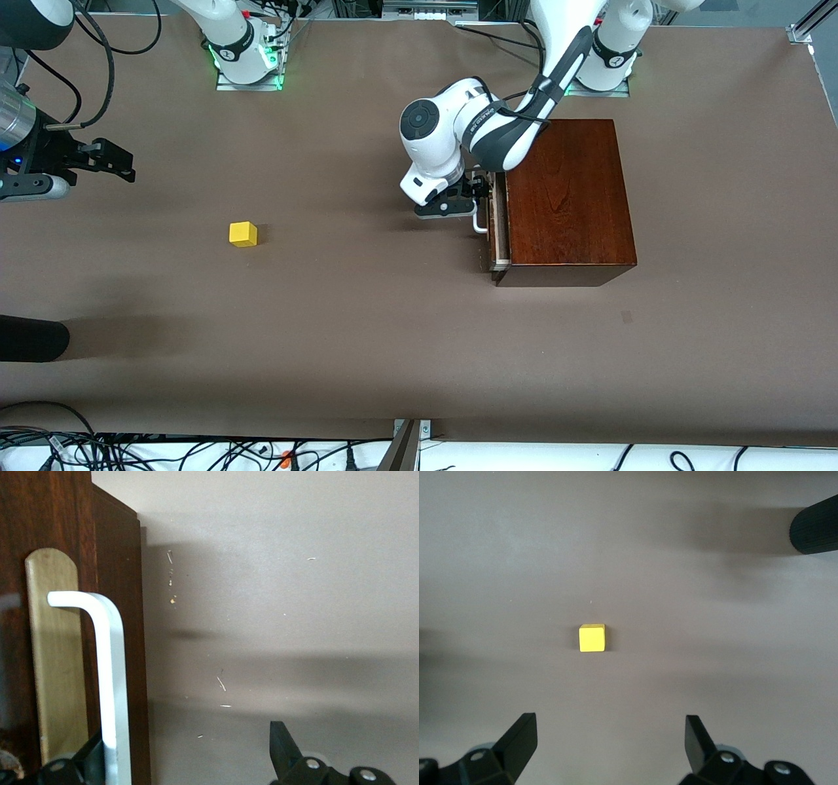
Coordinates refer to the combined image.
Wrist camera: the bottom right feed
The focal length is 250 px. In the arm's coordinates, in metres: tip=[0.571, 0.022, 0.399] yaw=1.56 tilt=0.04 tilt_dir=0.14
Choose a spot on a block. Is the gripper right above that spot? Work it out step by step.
Block: pixel (593, 637)
Going straight down, the gripper lands at: (622, 628)
Offset right in the picture ≈ -0.059 m
Offset up in the picture ≈ -0.011 m
Picture right, in the arm's axes = (cos(yaw), sin(yaw)) = (cos(1.56), sin(1.56)) = (0.011, 1.000)
Picture up, in the arm's axes = (-sin(yaw), cos(yaw)) = (-1.000, 0.011)
Move = offset right × picture right + offset up × picture up = -0.059 × (0.011, 1.000) + (-0.011) × (-1.000, 0.011) = (0.010, -0.059) m
Target = tip + move = (0.571, 0.022) + (0.010, -0.059) = (0.581, -0.037) m
Length of the move = √(0.010² + (-0.059)²) = 0.060 m
Lined up (within 0.02 m)? 0.060 ≥ 0.02, so no
